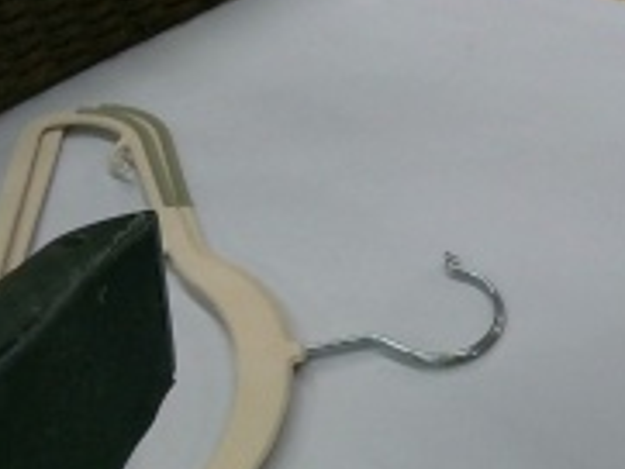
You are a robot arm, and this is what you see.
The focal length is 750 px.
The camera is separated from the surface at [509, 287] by 29.1 cm.
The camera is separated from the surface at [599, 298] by 27.7 cm.
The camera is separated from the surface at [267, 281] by 32.3 cm.
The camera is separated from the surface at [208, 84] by 45.6 cm.
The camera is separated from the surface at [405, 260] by 31.5 cm.
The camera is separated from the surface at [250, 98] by 43.4 cm.
